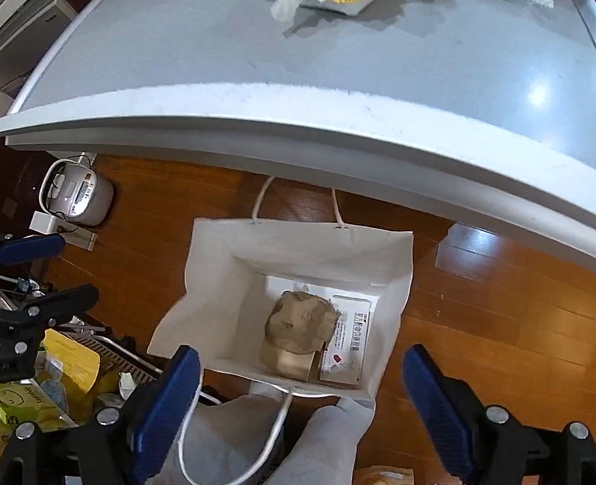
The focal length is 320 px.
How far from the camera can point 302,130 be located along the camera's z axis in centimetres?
10.8

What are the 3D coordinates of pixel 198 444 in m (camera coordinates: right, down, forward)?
(-0.132, 0.260, 0.340)

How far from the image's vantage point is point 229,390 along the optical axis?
2.619ft

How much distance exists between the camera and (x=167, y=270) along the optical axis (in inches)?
37.53

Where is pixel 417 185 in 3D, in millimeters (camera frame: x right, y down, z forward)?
(46, -23, 115)

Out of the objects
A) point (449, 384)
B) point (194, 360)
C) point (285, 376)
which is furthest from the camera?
point (285, 376)

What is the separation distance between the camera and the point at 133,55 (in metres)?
0.180

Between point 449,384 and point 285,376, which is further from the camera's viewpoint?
point 285,376

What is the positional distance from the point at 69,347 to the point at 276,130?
731 mm

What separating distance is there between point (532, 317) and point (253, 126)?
0.883 metres

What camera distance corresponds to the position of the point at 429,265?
772 mm

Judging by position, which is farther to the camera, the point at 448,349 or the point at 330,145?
the point at 448,349

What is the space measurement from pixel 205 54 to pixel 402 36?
10.8 cm

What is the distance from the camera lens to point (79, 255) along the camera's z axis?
1.076m

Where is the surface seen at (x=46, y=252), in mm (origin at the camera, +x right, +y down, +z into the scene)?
(-194, 2, 190)

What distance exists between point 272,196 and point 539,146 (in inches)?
33.88

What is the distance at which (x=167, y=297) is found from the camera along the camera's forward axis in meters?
0.928

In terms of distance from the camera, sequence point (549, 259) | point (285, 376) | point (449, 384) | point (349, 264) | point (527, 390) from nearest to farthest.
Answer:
1. point (449, 384)
2. point (349, 264)
3. point (285, 376)
4. point (527, 390)
5. point (549, 259)

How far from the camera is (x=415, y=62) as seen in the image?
12.4cm

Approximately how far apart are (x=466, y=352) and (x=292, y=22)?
31.31 inches

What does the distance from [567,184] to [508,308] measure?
790mm

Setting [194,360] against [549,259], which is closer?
[194,360]

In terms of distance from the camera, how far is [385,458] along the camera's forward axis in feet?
2.155
